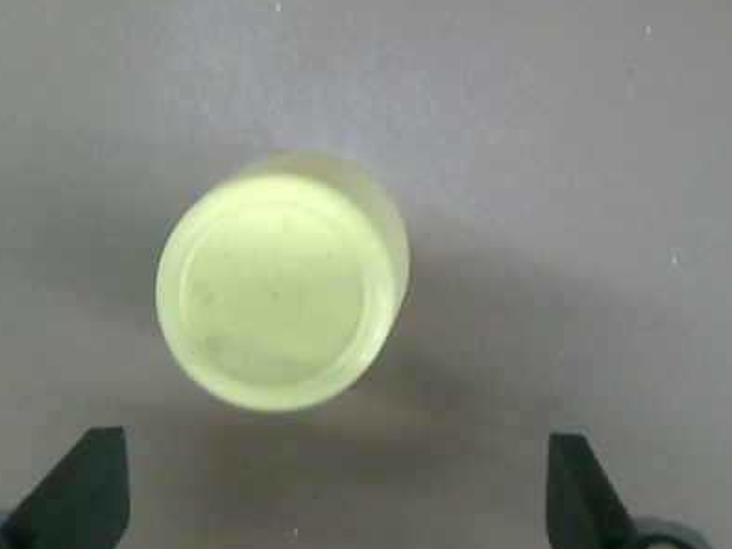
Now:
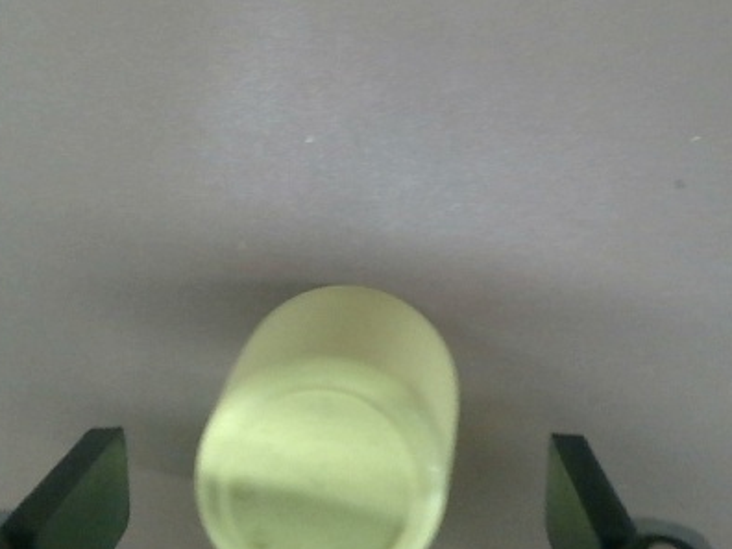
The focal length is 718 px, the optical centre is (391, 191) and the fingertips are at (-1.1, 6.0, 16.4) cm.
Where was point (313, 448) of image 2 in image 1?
[271, 259]
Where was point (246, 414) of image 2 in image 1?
[208, 224]
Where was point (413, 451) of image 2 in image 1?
[367, 264]
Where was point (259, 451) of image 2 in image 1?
[218, 258]
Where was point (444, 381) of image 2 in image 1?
[400, 233]
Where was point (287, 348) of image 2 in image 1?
[250, 179]
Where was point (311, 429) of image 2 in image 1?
[270, 242]
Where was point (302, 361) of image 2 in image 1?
[264, 177]
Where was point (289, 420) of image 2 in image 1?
[249, 231]
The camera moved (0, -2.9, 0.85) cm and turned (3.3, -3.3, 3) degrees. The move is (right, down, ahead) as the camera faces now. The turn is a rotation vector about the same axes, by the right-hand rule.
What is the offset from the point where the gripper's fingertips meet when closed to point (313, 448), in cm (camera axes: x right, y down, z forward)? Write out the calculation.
In image 1: (271, 259)
Lens distortion: small
Corrected for the turn = (271, 259) rotated by (-3.3, 3.3, -3) degrees = (317, 305)
Shift in y = 305 − 448 = -143 px
Pixels from centre = 305 − 191 = 114 px
Depth = (focal length × move down − pixels from centre × move ahead) ÷ shift = (718 × (-2.9) − 114 × 0.85) ÷ (-143) = (-2082.2 − 96.9) ÷ (-143) = -2179.1 ÷ (-143) = 15.2 cm
Right of the camera = (x − centre x) × depth ÷ focal length = (313 − 391) × 15.2 ÷ 718 = -1.7 cm
Down from the camera = (y − centre y) × depth ÷ focal length = (448 − 191) × 15.2 ÷ 718 = 5.4 cm
Offset = (right, down, depth) − fingertips = (-1.7, 5.4, 15.2) − (-1.1, 6.0, 16.4) = (-0.6, -0.6, -1.2) cm
Would closing now pinch that exact spot? yes
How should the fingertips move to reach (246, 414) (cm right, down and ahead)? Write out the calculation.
In image 1: (208, 224)
Lens distortion: small
Corrected for the turn = (208, 224) rotated by (-3.3, 3.3, -3) degrees = (254, 273)
Shift in y = 273 − 414 = -141 px
Pixels from centre = 273 − 191 = 82 px
Depth = (focal length × move down − pixels from centre × move ahead) ÷ shift = (718 × (-2.9) − 82 × 0.85) ÷ (-141) = (-2082.2 − 69.7) ÷ (-141) = -2151.9 ÷ (-141) = 15.3 cm
Right of the camera = (x − centre x) × depth ÷ focal length = (246 − 391) × 15.3 ÷ 718 = -3.1 cm
Down from the camera = (y − centre y) × depth ÷ focal length = (414 − 191) × 15.3 ÷ 718 = 4.8 cm
Offset = (right, down, depth) − fingertips = (-3.1, 4.8, 15.3) − (-1.1, 6.0, 16.4) = (-2.0, -1.2, -1.1) cm
Would closing now pinch that exact spot? maybe
